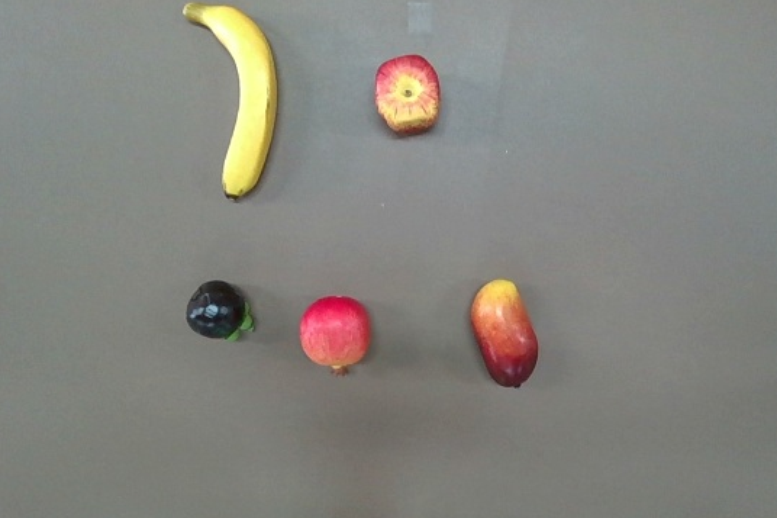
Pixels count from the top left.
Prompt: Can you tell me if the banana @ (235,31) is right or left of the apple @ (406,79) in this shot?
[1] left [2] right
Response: [1]

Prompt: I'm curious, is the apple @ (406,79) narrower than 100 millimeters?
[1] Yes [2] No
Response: [1]

